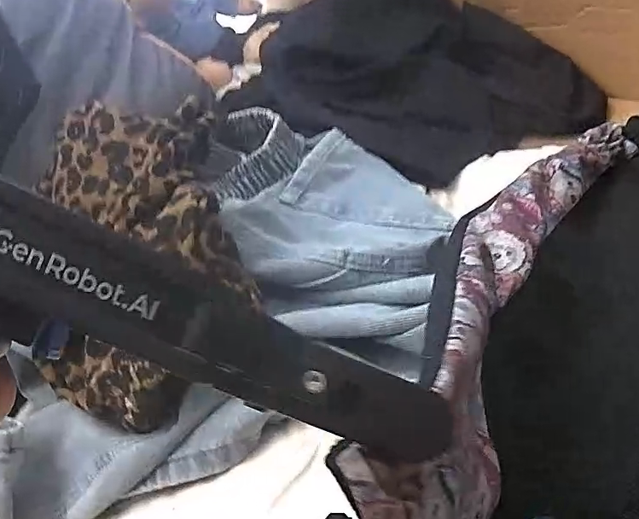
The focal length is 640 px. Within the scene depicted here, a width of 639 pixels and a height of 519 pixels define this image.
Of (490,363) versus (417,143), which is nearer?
(490,363)

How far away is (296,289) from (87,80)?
14.42 inches

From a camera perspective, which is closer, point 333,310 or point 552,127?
point 333,310

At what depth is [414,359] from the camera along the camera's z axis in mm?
404

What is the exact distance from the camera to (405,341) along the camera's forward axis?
0.404 meters

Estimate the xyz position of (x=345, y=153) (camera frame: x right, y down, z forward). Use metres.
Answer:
(0.020, -0.093, 0.555)

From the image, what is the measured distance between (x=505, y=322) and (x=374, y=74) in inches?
14.77

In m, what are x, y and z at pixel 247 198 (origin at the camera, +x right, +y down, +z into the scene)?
(-0.058, -0.049, 0.507)

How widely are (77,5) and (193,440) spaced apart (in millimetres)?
498

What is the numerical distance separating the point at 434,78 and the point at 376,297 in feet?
1.022

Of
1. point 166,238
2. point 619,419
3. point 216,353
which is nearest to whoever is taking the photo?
point 216,353

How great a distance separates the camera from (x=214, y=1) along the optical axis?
2.701ft

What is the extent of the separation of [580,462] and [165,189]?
346 mm

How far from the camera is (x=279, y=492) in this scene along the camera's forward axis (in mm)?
374

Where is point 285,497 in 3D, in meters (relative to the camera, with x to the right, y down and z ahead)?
(-0.024, 0.143, 0.369)

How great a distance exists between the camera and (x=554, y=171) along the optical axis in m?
0.447

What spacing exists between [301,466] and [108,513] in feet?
0.544

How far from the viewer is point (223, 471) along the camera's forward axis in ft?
1.333

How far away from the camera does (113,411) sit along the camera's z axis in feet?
1.394

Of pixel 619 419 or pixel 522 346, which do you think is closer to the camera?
pixel 619 419

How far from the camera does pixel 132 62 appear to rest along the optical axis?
66.7cm

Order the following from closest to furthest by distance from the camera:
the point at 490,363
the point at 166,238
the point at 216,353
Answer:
the point at 216,353
the point at 490,363
the point at 166,238

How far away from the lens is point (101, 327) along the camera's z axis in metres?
0.110
